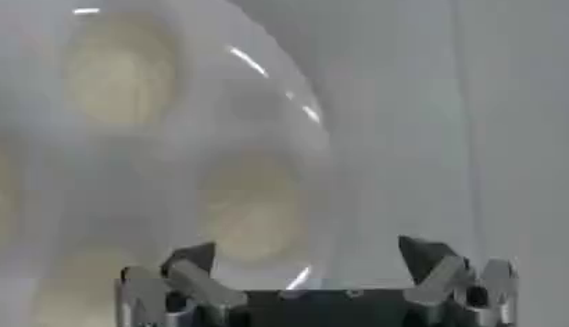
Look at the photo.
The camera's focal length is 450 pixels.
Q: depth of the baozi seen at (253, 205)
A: Approximately 35.6 centimetres
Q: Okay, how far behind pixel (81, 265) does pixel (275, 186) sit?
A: Approximately 6.4 centimetres
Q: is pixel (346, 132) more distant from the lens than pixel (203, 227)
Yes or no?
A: Yes
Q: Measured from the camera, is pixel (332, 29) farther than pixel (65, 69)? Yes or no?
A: Yes
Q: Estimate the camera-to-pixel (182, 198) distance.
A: Approximately 33.7 centimetres
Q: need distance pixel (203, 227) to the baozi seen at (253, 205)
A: Approximately 4.2 centimetres
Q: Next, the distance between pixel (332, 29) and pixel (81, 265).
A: Approximately 28.7 centimetres
